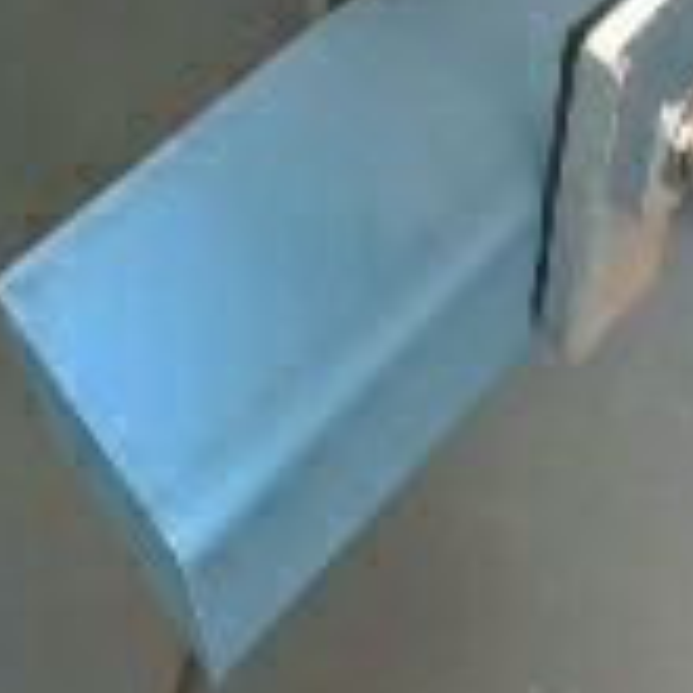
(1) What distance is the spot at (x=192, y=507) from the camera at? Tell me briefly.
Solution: About 113 mm.
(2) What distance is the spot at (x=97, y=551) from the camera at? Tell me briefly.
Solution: About 238 mm.
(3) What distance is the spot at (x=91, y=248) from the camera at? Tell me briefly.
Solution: About 131 mm.
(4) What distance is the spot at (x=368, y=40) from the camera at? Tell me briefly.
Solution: About 148 mm.
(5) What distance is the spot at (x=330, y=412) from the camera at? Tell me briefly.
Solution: About 122 mm.
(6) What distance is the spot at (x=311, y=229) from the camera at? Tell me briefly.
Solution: About 132 mm.
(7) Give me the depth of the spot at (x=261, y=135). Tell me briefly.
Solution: Estimated at 140 mm.
